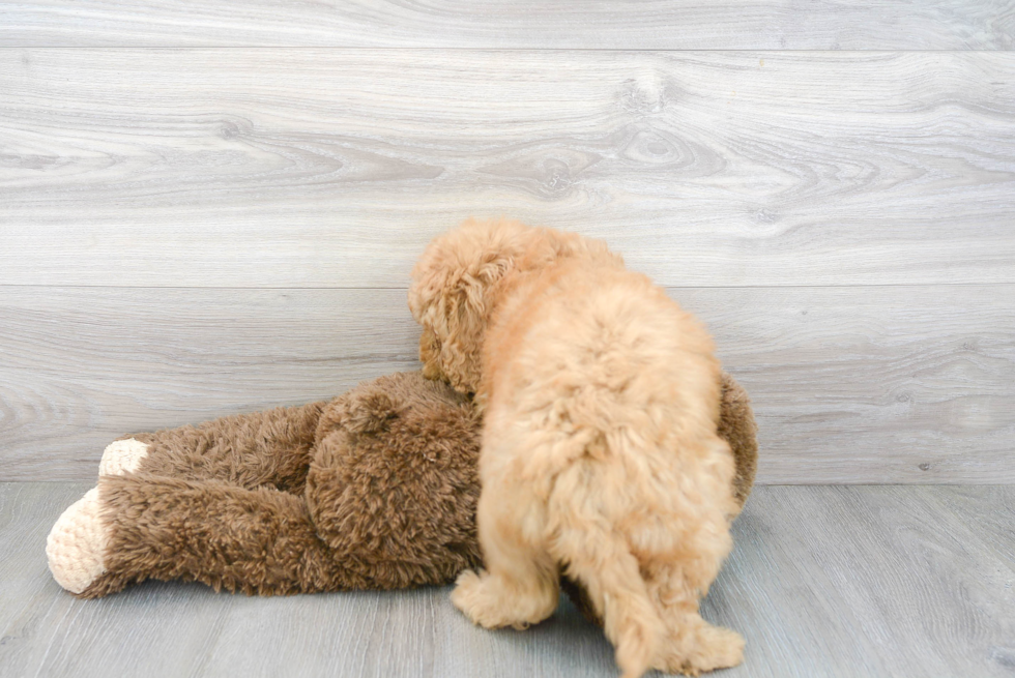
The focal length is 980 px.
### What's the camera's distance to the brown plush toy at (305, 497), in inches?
About 28.6 inches.

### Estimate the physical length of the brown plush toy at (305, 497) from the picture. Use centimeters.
It comes to about 50.0 centimeters.

